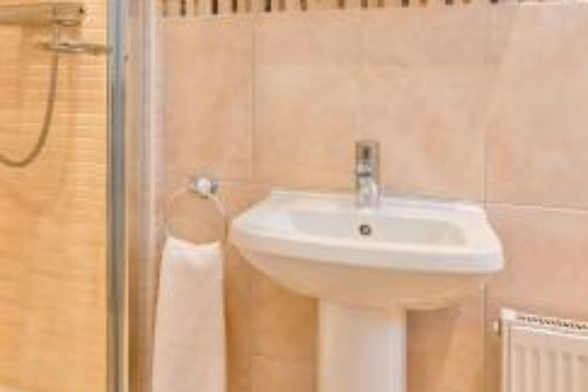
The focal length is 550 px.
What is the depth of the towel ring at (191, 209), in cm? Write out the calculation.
Edges: (196, 176), (196, 241)
Actual size ≈ 15.9 cm
Apparent size = 241 - 176 = 65 px
Distance = focal length * actual size / apparent size = 550 * 15.9 / 65 = 134.5 cm
